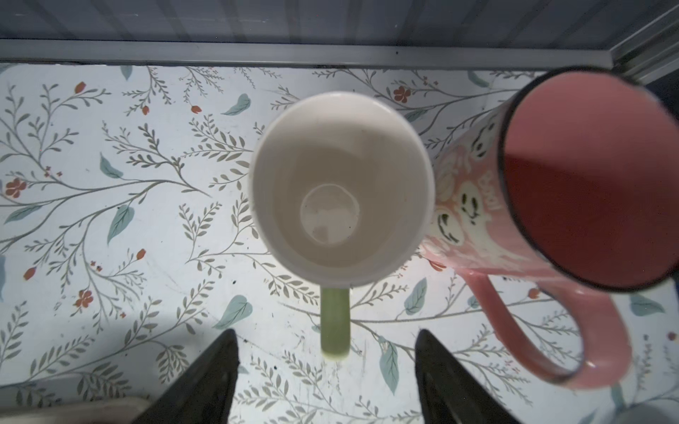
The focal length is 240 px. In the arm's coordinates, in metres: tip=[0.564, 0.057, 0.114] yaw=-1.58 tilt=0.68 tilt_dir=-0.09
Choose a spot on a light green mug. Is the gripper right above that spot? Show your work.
Light green mug: at (324, 236)
Spot straight below the gripper: (329, 336)
Offset right in the image ≈ 0.001 m
Offset up in the image ≈ 0.049 m
Image right, in the arm's axes = (cos(yaw), sin(yaw)) = (cos(-1.58), sin(-1.58)) = (-0.009, -1.000)
Image up, in the arm's axes = (-sin(yaw), cos(yaw)) = (1.000, -0.009)
Move = offset right × image right + offset up × image up = 0.001 × (-0.009, -1.000) + 0.049 × (1.000, -0.009) = (0.049, -0.001) m
Target = tip + move = (0.564, 0.057) + (0.049, -0.001) = (0.613, 0.056) m
Distance to move = √(0.049² + (-0.001)²) = 0.049 m
Lined up (within 0.02 m)? 0.049 ≥ 0.02, so no
